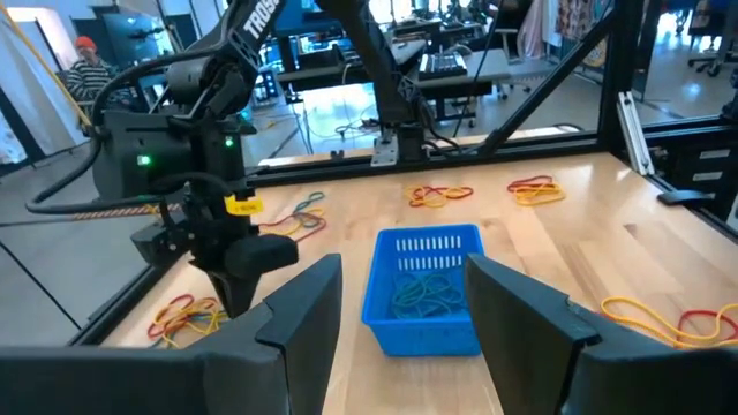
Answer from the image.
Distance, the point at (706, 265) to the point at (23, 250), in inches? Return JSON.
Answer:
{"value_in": 149.7}
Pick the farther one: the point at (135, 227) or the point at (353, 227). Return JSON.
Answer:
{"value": "point at (135, 227)"}
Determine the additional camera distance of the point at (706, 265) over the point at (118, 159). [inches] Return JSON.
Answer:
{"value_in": 3.8}
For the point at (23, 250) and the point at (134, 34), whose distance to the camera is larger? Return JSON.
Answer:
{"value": "point at (134, 34)"}
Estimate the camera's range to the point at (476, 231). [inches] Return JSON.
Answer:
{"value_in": 16.1}
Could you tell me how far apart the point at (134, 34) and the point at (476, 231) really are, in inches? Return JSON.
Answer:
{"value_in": 186.6}
